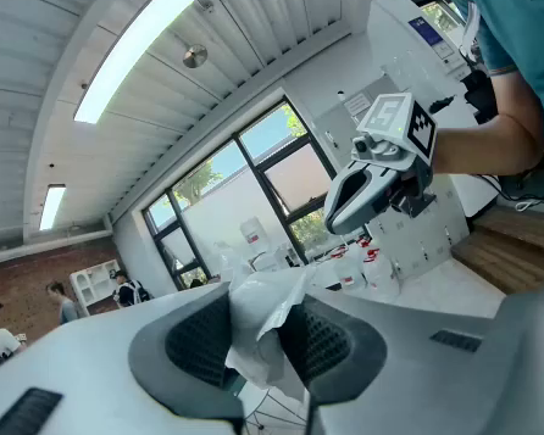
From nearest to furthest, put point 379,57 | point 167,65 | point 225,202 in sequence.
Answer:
point 167,65 < point 379,57 < point 225,202

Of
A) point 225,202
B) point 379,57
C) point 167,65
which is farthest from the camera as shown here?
point 225,202

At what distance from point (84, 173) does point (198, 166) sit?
6.836 ft

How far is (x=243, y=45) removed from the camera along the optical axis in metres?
1.68

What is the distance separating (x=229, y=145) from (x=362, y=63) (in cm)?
259.4

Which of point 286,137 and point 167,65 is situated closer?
point 167,65

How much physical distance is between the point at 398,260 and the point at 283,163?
2.23 meters

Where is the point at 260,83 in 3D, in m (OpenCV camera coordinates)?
(-0.142, -1.989, 2.308)

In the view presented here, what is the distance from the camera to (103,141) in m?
1.79

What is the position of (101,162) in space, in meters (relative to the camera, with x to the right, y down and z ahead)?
(-2.641, -0.792, 2.103)

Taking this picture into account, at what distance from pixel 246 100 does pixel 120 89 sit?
5.751 ft

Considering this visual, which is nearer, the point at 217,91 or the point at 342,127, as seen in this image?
the point at 342,127

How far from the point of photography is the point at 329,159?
8.418 feet

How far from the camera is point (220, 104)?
2535mm

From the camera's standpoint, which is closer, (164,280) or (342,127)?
(342,127)

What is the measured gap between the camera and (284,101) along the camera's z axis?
2.68m

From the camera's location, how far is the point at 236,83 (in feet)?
7.76

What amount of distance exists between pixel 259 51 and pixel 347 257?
307.9 cm

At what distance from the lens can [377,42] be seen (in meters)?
1.77

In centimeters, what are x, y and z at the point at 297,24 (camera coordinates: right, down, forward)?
(39.1, -247.5, 164.6)

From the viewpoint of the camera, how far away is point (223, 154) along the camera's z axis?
10.780ft

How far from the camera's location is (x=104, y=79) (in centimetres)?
84.8

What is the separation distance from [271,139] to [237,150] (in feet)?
2.23
